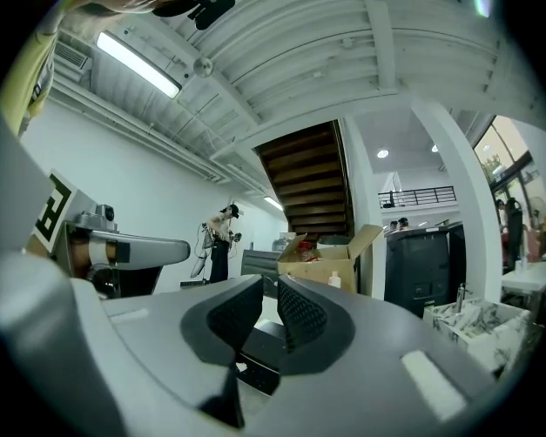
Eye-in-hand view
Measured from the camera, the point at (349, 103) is 1.0 metres away.
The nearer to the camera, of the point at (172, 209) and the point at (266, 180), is the point at (172, 209).
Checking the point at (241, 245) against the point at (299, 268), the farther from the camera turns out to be the point at (241, 245).
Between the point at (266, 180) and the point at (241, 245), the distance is 1.8 metres.
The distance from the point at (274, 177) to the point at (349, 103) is 1.6 metres.
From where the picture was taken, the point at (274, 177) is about 2.3 metres away.
